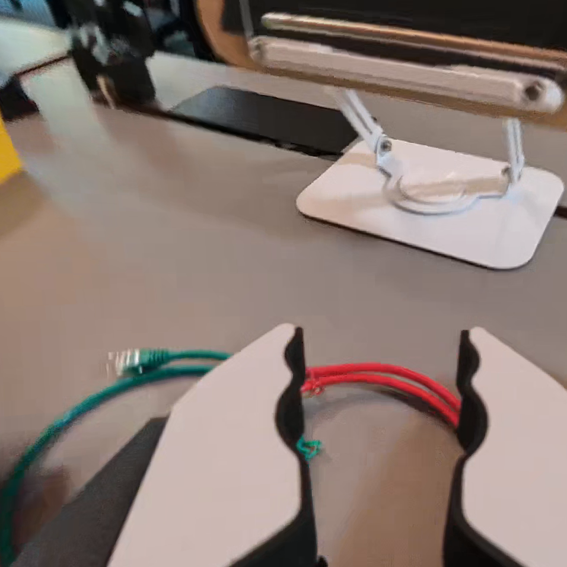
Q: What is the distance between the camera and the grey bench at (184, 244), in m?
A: approx. 0.457 metres
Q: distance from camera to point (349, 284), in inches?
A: approx. 15.0 inches
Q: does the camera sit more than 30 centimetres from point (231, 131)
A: yes
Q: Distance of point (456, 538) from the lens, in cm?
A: approx. 6.4 centimetres
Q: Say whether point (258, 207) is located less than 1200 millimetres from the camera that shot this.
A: yes
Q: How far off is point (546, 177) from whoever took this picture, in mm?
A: approx. 449 millimetres
